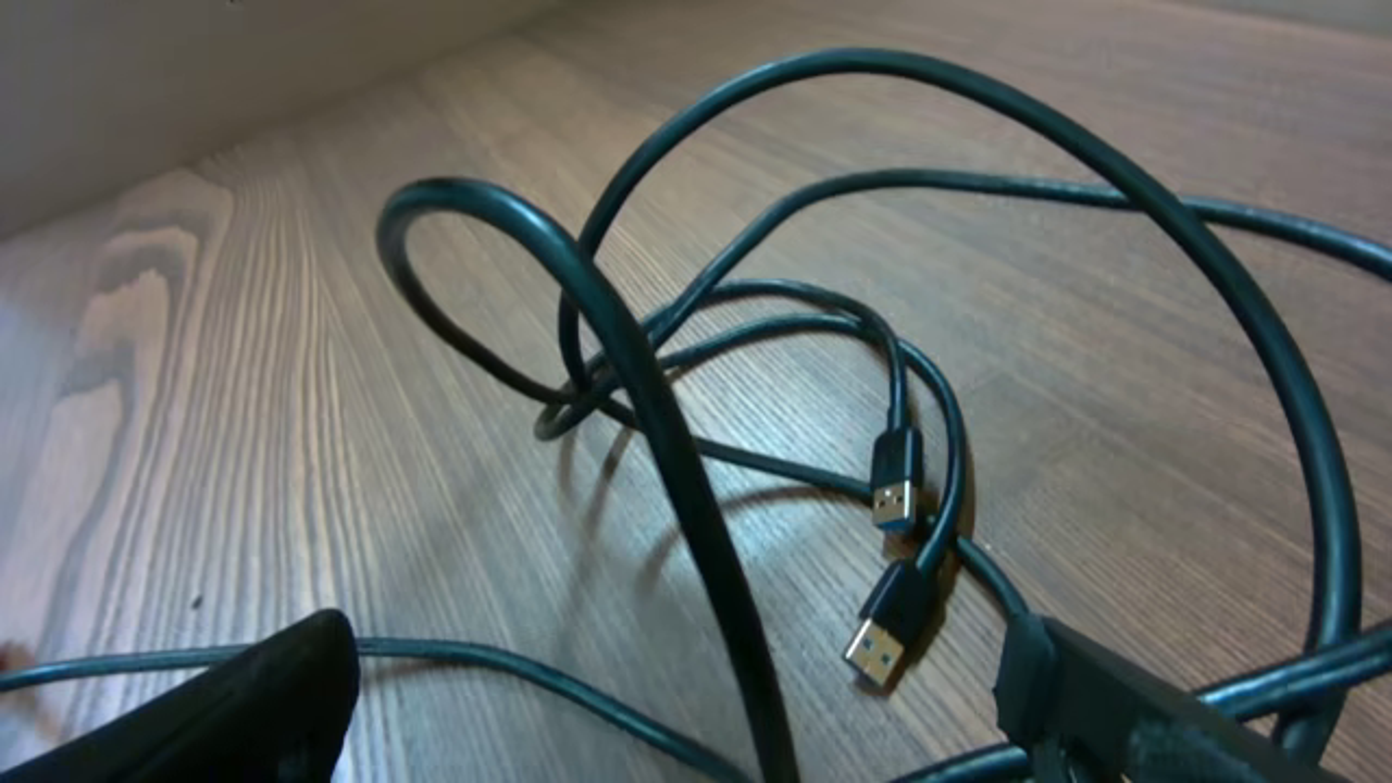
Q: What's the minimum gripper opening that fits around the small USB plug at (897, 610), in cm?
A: 1.6 centimeters
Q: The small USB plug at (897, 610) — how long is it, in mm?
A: 31 millimeters
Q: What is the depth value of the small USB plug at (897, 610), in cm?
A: 18.1 centimeters
